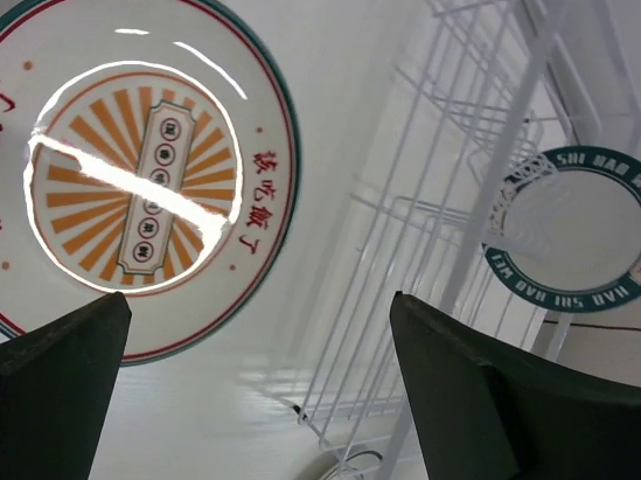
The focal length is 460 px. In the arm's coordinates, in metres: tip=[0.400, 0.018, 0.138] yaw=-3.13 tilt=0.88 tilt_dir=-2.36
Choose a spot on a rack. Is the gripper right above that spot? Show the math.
Rack: pixel (474, 109)
Spot straight below the gripper: (102, 225)
Gap right in the picture ≈ 0.387 m
Gap up in the picture ≈ 0.053 m
Picture right, in the arm's axes = (cos(yaw), sin(yaw)) = (cos(-3.13), sin(-3.13)) = (-1.000, -0.012)
Picture up, in the arm's axes = (-sin(yaw), cos(yaw)) = (0.012, -1.000)
Move = gap right * picture right + gap up * picture up = 0.387 * (-1.000, -0.012) + 0.053 * (0.012, -1.000) = (-0.386, -0.058) m
New position = tip + move = (0.400, 0.018) + (-0.386, -0.058) = (0.014, -0.040) m
Length of the move = sqrt((-0.386)^2 + (-0.058)^2) = 0.390 m
Lined up (within 0.02 m)? 0.390 >= 0.02, so no
